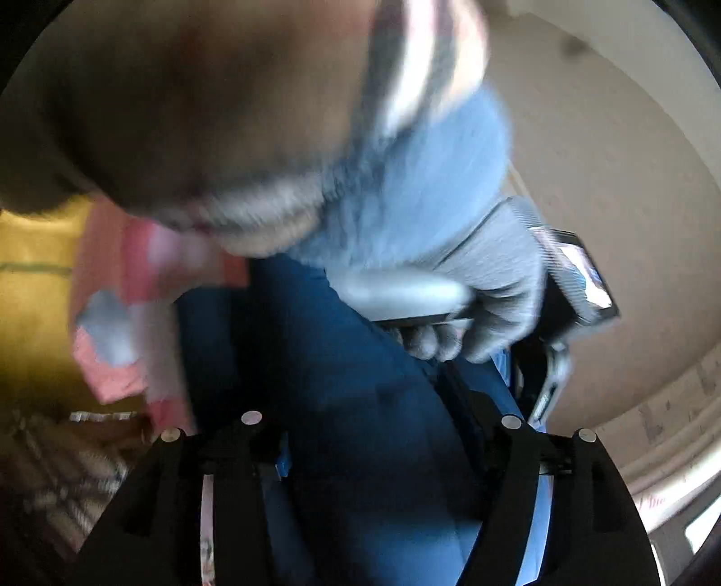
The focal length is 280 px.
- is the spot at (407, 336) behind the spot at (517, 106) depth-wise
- No
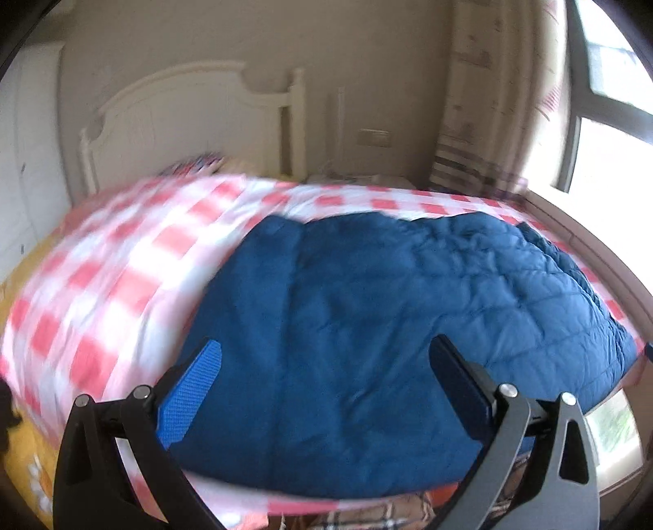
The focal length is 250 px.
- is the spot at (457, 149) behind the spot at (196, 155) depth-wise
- No
